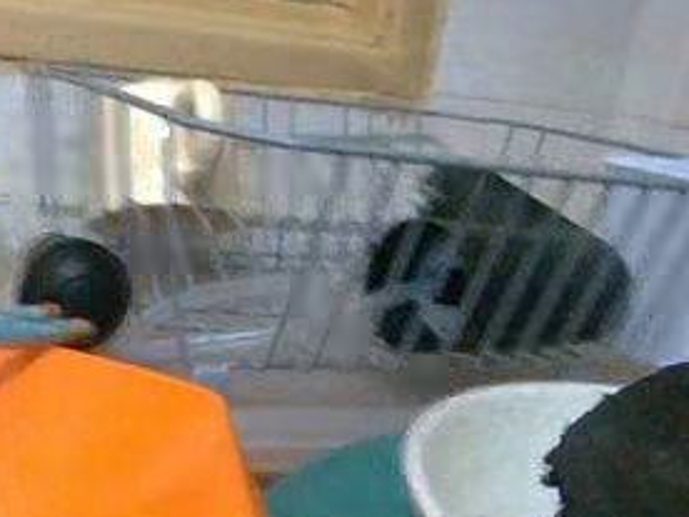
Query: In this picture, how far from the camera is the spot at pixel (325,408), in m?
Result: 0.407 m
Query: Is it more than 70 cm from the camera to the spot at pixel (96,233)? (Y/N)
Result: N
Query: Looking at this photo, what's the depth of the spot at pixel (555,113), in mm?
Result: 787 mm
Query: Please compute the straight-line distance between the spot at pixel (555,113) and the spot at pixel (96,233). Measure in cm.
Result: 39.5 cm
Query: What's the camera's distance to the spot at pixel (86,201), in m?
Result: 0.532 m
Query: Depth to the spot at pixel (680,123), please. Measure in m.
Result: 0.755 m
